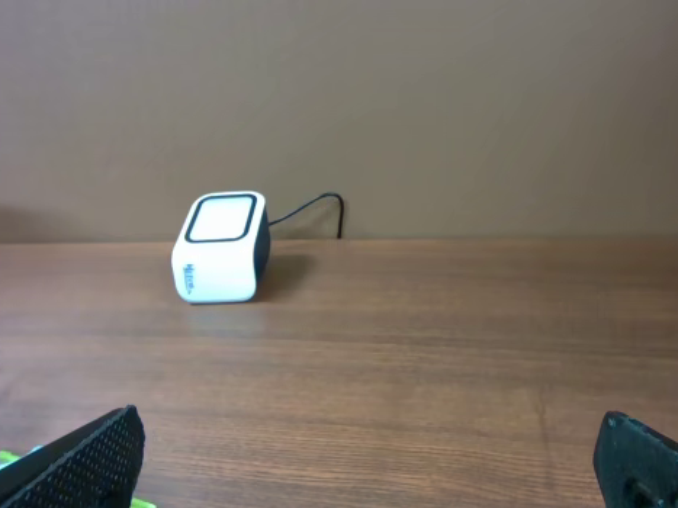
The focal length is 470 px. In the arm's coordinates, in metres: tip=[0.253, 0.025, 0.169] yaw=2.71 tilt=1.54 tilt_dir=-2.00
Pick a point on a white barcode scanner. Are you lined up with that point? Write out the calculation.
White barcode scanner: pixel (222, 241)
Spot straight below the gripper: below the picture
Offset right in the picture ≈ -0.164 m
Offset up in the picture ≈ 0.382 m
Picture right, in the arm's axes = (cos(yaw), sin(yaw)) = (cos(2.71), sin(2.71)) = (-0.908, 0.418)
Picture up, in the arm's axes = (-sin(yaw), cos(yaw)) = (-0.418, -0.908)
Move = offset right · picture right + offset up · picture up = -0.164 · (-0.908, 0.418) + 0.382 · (-0.418, -0.908) = (-0.011, -0.415) m
Goal = tip + move = (0.253, 0.025) + (-0.011, -0.415) = (0.242, -0.390) m
Distance to move = √((-0.011)² + (-0.415)²) = 0.415 m
Lined up (within 0.02 m)? 0.415 ≥ 0.02, so no
